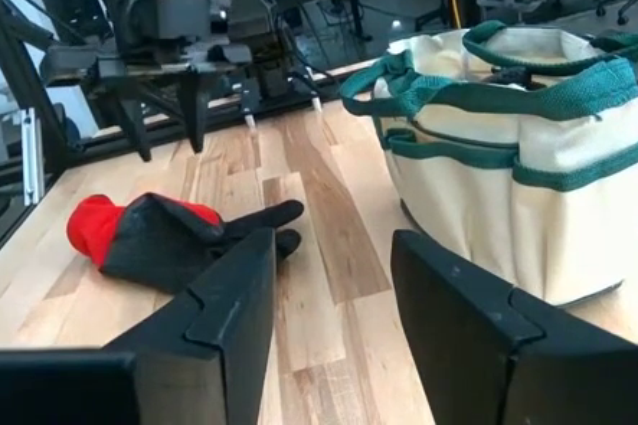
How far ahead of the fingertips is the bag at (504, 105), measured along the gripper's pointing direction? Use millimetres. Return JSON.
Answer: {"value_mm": 124}
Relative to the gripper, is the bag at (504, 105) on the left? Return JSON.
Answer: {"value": false}
